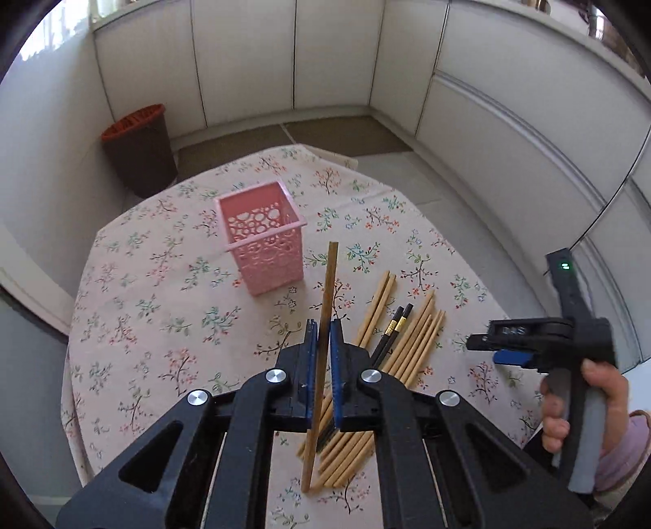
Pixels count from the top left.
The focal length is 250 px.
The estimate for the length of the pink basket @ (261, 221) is 11 cm.
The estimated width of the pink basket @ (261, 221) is 7 cm.
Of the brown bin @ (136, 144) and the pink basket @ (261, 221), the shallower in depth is the pink basket.
